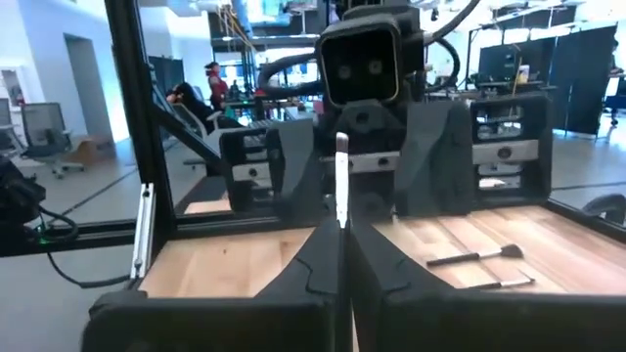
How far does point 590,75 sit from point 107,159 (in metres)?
6.75

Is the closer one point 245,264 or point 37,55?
point 245,264

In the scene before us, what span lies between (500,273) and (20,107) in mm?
4854

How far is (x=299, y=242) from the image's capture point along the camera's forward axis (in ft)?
1.75

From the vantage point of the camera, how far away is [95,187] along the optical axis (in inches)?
133.25

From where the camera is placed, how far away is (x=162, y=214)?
0.54m

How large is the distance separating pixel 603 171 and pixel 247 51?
14.487 feet

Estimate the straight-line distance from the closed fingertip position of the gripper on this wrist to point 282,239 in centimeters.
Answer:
44.8

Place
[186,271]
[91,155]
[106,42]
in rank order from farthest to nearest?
[106,42], [91,155], [186,271]

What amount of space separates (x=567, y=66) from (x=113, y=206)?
581.1cm

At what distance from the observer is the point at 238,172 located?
20.1 centimetres

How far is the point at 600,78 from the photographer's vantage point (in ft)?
13.48

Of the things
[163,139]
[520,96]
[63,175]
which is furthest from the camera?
[63,175]

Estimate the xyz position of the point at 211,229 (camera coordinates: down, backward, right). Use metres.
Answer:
(0.090, -0.561, -0.174)

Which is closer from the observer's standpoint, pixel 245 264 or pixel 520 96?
pixel 520 96

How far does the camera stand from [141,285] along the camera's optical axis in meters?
0.43

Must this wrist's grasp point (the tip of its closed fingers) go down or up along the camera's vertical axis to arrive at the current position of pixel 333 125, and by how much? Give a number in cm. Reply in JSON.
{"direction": "up", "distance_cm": 5.0}

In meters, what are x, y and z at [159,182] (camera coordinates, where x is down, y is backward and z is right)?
(0.007, -0.525, -0.249)

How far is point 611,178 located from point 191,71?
515.0 centimetres

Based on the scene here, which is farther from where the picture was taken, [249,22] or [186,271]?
[249,22]

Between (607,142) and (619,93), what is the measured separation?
68.7cm

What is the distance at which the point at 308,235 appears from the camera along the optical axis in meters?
0.55

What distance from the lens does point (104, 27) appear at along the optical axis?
15.443 feet

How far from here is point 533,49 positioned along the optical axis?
4115mm

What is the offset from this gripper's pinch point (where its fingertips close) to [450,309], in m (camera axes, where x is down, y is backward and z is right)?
(-0.002, 0.068, 0.008)

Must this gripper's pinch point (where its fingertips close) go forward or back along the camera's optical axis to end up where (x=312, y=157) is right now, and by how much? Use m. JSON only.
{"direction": "forward", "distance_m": 0.048}

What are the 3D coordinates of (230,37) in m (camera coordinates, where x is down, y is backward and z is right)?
(-1.958, -4.398, -1.109)
